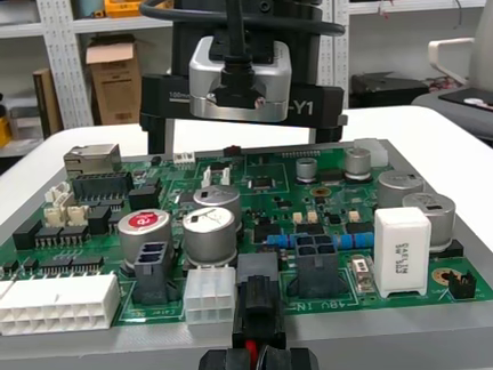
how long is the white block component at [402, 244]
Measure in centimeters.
Approx. 2.5 centimeters.
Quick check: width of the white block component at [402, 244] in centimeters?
Approx. 1.6 centimeters.
